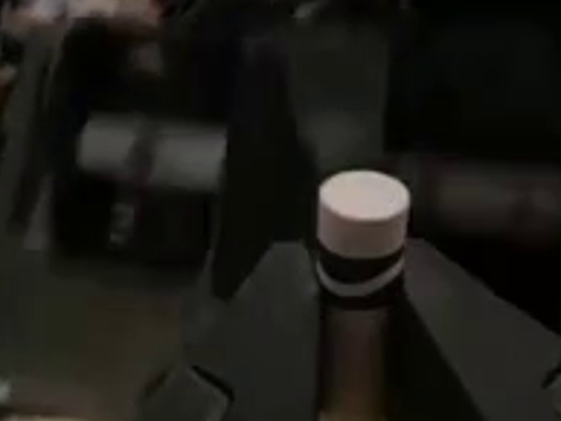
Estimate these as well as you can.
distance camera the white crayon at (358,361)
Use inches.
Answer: Depth: 3.8 inches.
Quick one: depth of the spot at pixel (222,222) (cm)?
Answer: Approximately 19.6 centimeters.
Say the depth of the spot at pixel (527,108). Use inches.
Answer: Its depth is about 8.0 inches.
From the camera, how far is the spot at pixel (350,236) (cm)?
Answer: Roughly 9.5 centimeters.
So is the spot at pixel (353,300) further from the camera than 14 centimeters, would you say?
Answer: no
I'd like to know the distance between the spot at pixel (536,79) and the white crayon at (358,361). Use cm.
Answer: I get 12.3 centimeters.
